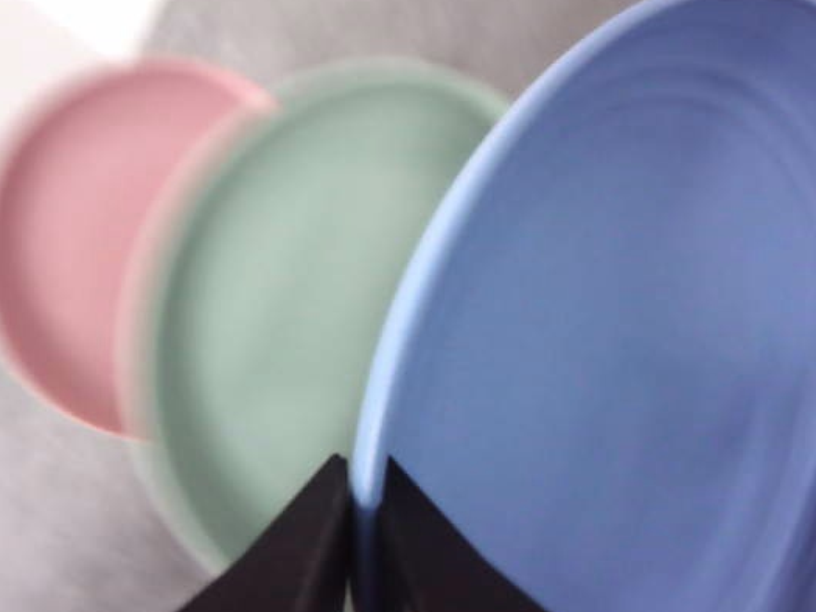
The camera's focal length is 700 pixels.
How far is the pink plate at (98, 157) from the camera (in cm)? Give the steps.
Real size ≈ 17.1 cm
Edges: (24, 377), (169, 60)
Apparent size = √((169 - 24)² + (377 - 60)²) = 349 px
Distance = focal length · real size / apparent size = 700 · 17.1 / 349 = 34.3 cm
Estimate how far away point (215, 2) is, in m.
0.794
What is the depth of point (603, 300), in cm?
15.6
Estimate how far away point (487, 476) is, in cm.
14.5
